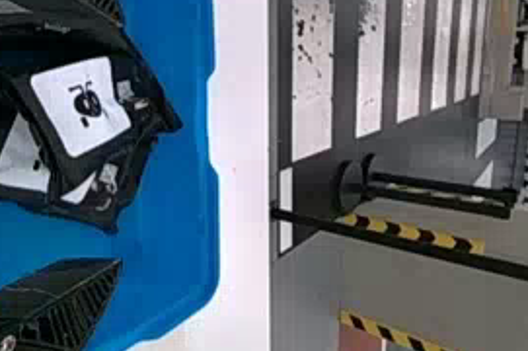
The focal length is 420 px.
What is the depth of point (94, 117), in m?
0.290
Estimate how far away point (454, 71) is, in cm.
456.6
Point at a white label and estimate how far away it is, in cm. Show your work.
Position in the image: (73, 88)
Endpoints: (67, 68), (105, 143)
Apparent span = √((105 - 67)² + (143 - 68)²) = 84 px
Real span ≈ 5.5 cm
Depth = focal length · real span / apparent span = 420 · 5.5 / 84 = 27.5 cm
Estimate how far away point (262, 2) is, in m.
0.503
